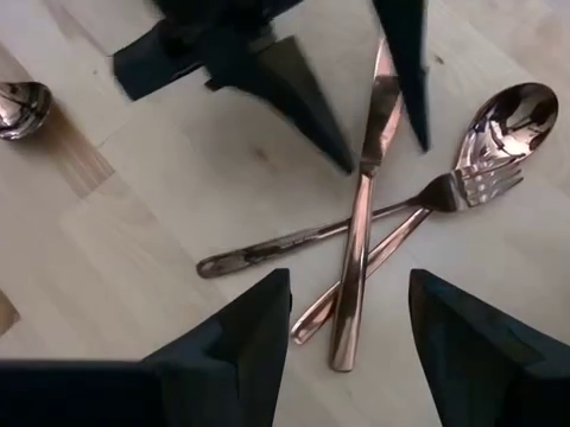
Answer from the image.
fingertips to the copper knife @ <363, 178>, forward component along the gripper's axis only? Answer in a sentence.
Ignoring sideways offset, the copper knife @ <363, 178> is ahead of the fingertips along the approach axis by 130 mm.
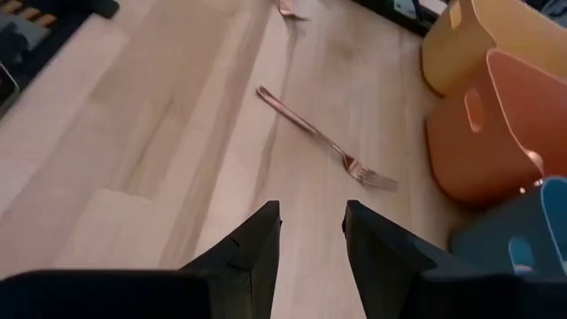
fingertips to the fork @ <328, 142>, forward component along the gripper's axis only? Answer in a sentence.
Ignoring sideways offset, the fork @ <328, 142> is ahead of the fingertips along the approach axis by 239 mm.
